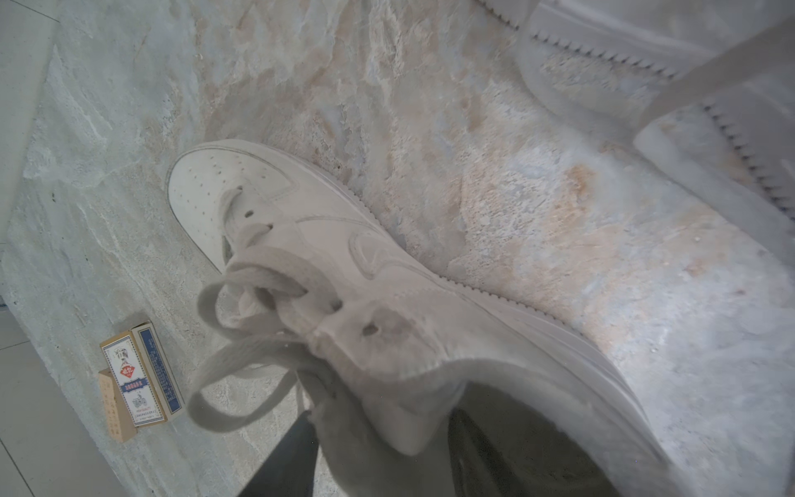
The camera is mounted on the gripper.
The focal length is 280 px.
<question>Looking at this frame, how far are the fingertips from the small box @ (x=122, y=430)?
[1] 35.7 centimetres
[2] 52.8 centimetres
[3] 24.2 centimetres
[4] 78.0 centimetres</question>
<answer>[1]</answer>
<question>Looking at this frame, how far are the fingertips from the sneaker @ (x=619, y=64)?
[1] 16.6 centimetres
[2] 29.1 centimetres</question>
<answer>[1]</answer>
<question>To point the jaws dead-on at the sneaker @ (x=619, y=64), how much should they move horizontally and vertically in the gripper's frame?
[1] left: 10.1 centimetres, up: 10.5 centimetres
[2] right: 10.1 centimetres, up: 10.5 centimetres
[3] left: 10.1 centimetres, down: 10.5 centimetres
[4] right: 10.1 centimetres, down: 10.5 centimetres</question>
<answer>[2]</answer>
